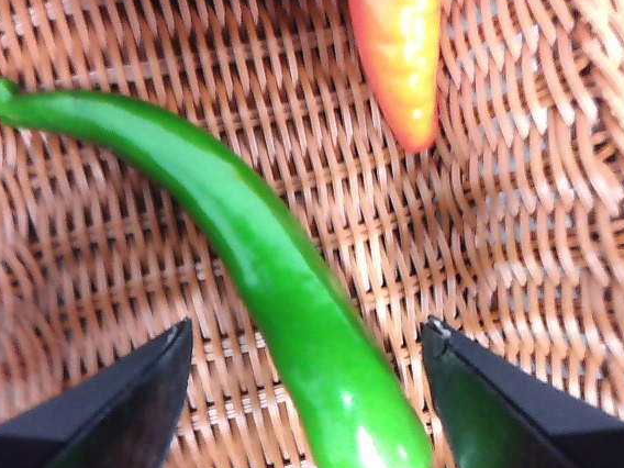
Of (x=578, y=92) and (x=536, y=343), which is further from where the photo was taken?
(x=536, y=343)

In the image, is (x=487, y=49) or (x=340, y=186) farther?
(x=340, y=186)

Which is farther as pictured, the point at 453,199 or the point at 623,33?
the point at 453,199

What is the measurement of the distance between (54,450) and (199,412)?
0.283 feet

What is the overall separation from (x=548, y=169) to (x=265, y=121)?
0.279ft

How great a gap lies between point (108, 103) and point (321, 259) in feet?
0.237

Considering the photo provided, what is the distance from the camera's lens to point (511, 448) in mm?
88

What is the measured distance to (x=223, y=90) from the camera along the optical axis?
0.161m

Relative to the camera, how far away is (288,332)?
0.424ft

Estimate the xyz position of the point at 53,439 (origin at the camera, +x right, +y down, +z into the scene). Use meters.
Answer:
(-0.038, 0.031, 0.074)

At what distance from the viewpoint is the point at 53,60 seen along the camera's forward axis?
155 mm

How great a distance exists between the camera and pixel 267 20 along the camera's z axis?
16.2 centimetres

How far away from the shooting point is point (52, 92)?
14.0cm

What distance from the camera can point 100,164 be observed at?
15.5 centimetres

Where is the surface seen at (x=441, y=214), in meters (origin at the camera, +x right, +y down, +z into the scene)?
(0.043, -0.006, 0.167)

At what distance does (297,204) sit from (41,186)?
78 mm

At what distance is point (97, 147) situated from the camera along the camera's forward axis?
15.5 centimetres
